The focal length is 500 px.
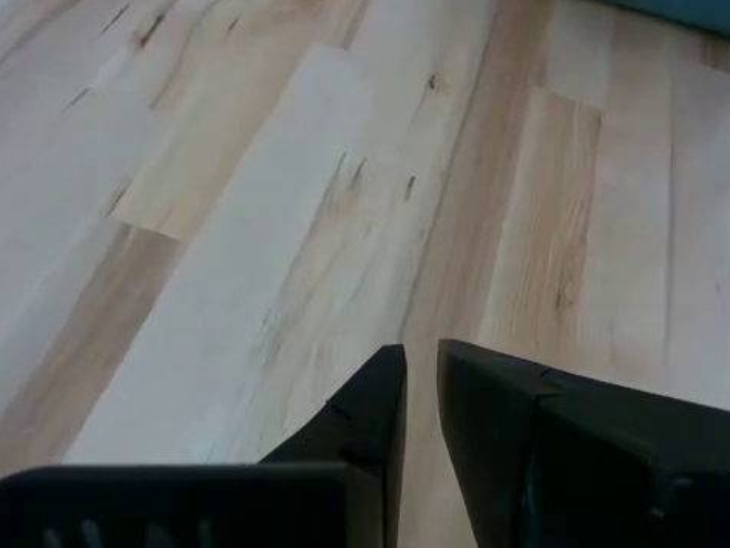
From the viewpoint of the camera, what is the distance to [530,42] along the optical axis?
1.041ft

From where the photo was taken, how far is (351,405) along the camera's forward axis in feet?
0.249

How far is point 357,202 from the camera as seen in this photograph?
0.788 ft

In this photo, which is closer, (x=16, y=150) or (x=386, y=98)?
(x=16, y=150)

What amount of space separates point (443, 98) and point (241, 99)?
11.1 centimetres

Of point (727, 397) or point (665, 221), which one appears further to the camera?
point (665, 221)

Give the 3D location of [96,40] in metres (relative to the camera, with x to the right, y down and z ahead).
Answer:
(-0.141, -0.122, 0.263)

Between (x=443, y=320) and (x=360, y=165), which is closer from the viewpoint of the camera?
(x=443, y=320)

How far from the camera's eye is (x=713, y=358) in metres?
0.227

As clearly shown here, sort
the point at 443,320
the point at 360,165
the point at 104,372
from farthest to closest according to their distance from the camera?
the point at 360,165 → the point at 443,320 → the point at 104,372

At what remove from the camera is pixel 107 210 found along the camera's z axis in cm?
21.9

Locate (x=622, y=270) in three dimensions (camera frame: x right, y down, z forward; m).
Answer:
(0.127, -0.001, 0.244)

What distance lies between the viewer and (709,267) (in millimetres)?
252

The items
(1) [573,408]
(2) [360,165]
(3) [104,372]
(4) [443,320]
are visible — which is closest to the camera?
(1) [573,408]

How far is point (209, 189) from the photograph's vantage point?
0.761 feet

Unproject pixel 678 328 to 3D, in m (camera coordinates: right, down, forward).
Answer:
(0.149, 0.026, 0.233)

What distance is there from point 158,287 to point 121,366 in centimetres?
3.5

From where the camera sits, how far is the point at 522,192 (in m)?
0.259

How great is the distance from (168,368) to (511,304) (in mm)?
148

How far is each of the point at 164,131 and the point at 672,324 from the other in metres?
0.260

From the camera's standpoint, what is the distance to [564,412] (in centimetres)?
6.1

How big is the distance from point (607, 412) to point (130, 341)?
0.593 ft

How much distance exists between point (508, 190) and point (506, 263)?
4.4 cm
